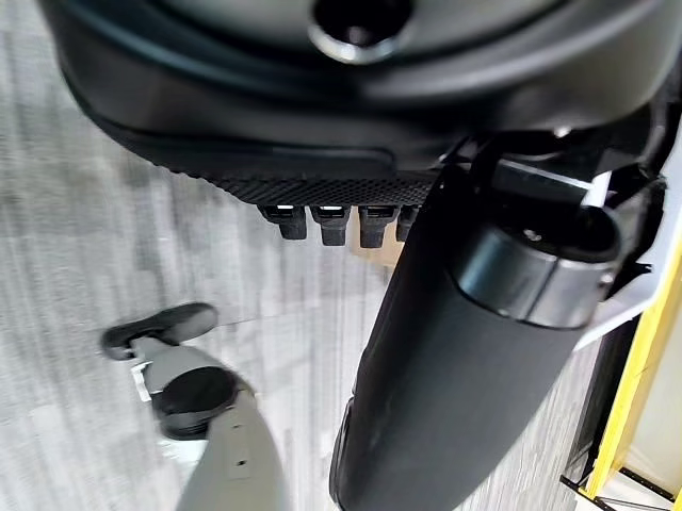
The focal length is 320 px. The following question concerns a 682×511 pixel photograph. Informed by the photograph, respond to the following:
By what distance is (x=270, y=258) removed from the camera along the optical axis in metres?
0.681

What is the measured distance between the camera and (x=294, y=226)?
0.166 m

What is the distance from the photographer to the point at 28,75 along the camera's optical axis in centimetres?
42.2

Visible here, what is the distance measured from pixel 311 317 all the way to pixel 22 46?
64.7cm

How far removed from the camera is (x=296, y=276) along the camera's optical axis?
72.8cm

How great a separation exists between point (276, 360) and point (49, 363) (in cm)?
39.6

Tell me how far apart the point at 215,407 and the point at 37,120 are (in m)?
0.474

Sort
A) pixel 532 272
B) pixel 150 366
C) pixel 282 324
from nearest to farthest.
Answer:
pixel 532 272 < pixel 150 366 < pixel 282 324

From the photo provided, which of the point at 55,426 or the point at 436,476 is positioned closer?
the point at 436,476

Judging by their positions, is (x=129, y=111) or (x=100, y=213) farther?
(x=100, y=213)

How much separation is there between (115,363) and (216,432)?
40.7 centimetres

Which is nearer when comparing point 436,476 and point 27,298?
point 436,476

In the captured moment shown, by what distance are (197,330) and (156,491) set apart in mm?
384

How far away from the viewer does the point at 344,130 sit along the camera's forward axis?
0.173ft

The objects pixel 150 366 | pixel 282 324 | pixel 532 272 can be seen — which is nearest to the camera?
pixel 532 272

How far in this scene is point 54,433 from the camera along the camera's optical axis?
1.816 feet

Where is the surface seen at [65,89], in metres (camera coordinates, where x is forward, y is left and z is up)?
(0.449, 0.411, 0.256)

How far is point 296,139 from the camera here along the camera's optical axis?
0.055m

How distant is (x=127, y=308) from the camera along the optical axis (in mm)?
564

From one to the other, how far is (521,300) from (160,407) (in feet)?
1.307

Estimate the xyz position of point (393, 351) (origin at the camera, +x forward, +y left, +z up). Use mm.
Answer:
(61, -7, -15)

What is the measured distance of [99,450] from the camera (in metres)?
0.601

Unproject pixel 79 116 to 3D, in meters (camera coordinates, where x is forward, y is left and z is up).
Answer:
(0.464, 0.402, 0.224)
